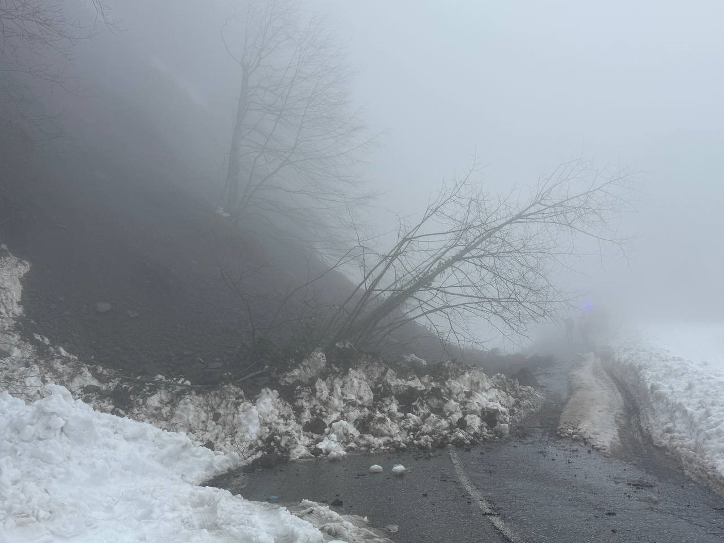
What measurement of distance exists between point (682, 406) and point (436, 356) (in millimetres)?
7736

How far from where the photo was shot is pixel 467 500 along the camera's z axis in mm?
5570

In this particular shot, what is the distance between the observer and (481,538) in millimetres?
4621

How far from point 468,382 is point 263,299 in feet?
17.4

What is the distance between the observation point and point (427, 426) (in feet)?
26.9

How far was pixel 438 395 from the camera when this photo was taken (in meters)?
8.99

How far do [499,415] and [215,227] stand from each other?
33.4 feet

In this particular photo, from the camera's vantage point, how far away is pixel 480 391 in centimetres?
983

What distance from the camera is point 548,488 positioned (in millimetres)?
5973

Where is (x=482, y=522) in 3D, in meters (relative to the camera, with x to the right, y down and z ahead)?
(1.18, 2.45, 4.95)

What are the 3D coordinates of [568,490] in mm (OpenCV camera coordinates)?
(2387, 2537, 5887)

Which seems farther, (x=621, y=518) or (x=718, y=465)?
(x=718, y=465)

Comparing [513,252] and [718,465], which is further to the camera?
[513,252]

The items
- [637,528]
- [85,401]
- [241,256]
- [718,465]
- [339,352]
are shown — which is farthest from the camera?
[241,256]

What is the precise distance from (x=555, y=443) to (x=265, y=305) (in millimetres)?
6933

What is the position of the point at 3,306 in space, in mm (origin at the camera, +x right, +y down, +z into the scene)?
(-5668, 549, 8031)

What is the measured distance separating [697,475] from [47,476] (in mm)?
7118

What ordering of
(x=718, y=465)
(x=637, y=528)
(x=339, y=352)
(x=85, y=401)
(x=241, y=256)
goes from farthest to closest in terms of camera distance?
(x=241, y=256), (x=339, y=352), (x=85, y=401), (x=718, y=465), (x=637, y=528)

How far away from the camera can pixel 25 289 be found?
8.72m

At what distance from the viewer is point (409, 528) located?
193 inches

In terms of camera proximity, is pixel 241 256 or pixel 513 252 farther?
pixel 241 256

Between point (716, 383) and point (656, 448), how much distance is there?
1931 millimetres

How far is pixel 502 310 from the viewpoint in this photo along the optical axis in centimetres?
997
